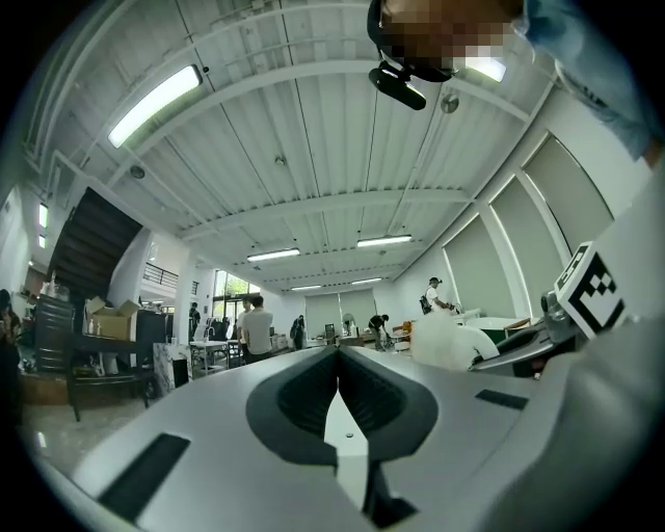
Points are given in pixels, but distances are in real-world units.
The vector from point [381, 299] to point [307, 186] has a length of 451 centimetres.
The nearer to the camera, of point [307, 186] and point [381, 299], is point [307, 186].
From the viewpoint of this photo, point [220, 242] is 299 centimetres away.
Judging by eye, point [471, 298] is 282 centimetres from the camera.
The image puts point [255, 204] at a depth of 221 centimetres.
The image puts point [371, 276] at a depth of 509 centimetres.
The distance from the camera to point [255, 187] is 192 centimetres.
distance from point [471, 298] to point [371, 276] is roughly 296 centimetres
